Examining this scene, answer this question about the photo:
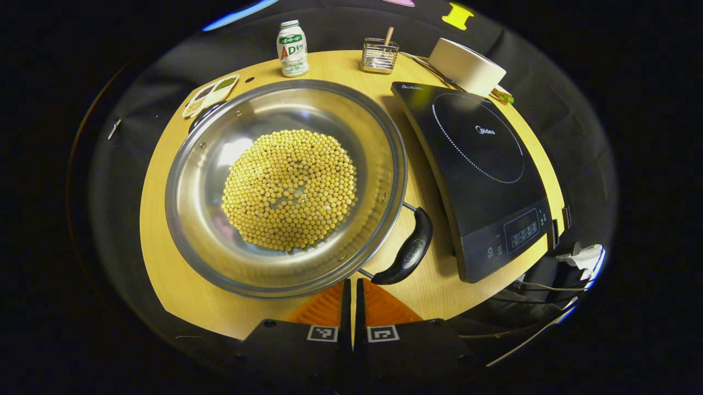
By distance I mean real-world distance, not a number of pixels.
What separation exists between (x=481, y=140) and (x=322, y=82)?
0.24 m

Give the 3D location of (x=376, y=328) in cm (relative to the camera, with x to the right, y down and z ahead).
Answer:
(1.2, 6.9, 6.2)

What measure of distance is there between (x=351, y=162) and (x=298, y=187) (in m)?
0.07

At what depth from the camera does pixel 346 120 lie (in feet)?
0.66

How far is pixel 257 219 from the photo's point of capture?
0.597 ft

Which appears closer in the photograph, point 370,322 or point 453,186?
point 370,322

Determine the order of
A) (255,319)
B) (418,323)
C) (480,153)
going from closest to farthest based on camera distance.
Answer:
(418,323)
(255,319)
(480,153)

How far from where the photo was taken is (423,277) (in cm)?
18.6

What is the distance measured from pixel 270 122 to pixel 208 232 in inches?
7.28

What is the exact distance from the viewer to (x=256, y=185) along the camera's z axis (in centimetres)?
19.3

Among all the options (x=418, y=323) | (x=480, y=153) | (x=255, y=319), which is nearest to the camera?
(x=418, y=323)

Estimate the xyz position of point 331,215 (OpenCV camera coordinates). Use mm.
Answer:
(-22, 18, 190)

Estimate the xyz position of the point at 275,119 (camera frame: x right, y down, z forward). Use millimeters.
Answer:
(-105, -127, 205)

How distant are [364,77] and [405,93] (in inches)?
6.55

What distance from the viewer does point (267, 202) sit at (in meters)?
0.19

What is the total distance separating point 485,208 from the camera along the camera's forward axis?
6.53 inches

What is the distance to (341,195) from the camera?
0.20m

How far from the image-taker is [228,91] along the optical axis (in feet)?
0.86

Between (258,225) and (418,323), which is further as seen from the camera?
(258,225)

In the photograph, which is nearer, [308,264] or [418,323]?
[418,323]

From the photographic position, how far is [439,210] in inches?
8.36

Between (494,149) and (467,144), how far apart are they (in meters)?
0.06

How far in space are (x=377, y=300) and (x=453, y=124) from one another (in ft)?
0.85
